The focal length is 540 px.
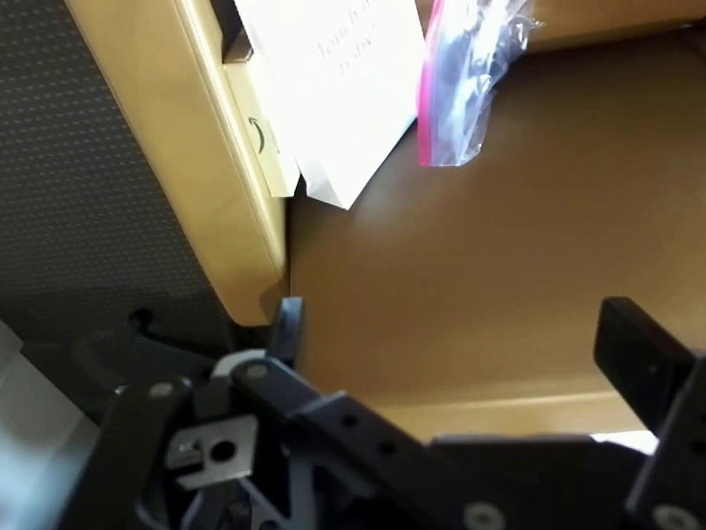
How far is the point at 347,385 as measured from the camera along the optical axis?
1.987 feet

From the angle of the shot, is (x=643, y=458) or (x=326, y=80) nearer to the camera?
(x=643, y=458)

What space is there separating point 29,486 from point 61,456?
17.6 centimetres

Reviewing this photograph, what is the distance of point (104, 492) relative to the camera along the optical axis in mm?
82

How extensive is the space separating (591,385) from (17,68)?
132.4 centimetres

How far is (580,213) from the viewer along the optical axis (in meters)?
0.603

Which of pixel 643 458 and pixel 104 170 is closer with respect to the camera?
pixel 643 458

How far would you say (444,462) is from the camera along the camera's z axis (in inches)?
3.11

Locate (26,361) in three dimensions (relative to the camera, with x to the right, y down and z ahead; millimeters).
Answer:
(-1204, 353, 1989)

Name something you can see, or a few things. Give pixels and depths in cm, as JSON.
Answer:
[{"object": "cardboard package", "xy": [258, 125], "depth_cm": 53.7}]

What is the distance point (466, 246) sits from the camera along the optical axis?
0.610 metres

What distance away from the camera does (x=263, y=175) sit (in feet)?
1.912

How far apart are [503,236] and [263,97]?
299 millimetres

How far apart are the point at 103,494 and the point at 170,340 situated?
1.886 meters

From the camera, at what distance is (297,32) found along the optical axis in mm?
506

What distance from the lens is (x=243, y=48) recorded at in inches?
19.56

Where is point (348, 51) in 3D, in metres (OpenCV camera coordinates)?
(-0.005, -0.225, 0.568)

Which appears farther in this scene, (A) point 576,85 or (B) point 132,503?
(A) point 576,85
